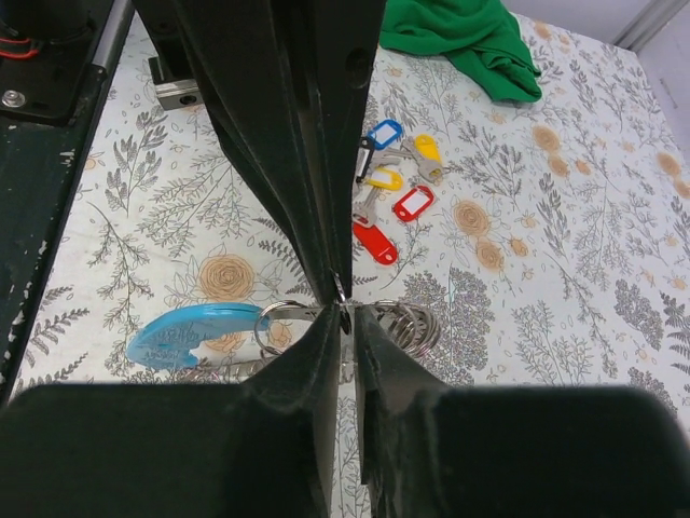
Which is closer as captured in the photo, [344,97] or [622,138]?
[344,97]

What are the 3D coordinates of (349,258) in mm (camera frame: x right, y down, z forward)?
(0, -2, 142)

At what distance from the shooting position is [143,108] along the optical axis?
13.87 inches

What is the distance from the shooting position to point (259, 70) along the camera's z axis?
10.1cm

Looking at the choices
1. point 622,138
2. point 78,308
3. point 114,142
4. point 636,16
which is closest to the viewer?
point 78,308

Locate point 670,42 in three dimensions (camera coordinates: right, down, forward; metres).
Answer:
(0.494, -0.340, 0.643)

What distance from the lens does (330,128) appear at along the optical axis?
0.381ft

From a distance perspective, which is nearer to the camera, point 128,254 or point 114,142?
point 128,254

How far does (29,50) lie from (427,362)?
1.309 feet

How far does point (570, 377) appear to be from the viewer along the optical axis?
0.365m

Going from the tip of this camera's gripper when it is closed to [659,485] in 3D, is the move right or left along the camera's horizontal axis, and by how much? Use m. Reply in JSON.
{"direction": "right", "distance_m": 0.023}

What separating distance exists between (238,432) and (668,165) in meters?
0.699

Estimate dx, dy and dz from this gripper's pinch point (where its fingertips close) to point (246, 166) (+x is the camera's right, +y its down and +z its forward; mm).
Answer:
(-37, -55, 7)

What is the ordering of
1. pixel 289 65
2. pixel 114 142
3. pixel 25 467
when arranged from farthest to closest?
pixel 114 142 → pixel 289 65 → pixel 25 467

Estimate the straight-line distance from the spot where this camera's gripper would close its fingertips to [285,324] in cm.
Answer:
16.8

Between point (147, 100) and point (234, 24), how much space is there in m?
0.315

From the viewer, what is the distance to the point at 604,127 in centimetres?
55.1

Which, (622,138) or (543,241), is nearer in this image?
(543,241)

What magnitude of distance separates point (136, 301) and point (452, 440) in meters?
0.296

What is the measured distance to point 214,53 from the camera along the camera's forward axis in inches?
3.72

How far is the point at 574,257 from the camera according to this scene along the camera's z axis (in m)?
0.430

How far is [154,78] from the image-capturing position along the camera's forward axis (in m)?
0.146

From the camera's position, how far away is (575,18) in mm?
665

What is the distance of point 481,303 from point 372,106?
0.227 metres

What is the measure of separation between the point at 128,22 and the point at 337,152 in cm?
38.8

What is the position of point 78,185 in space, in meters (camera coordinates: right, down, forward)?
(-0.200, -0.058, 0.308)

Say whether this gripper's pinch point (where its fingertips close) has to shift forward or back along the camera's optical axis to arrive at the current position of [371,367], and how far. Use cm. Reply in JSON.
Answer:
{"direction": "back", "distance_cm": 5.8}
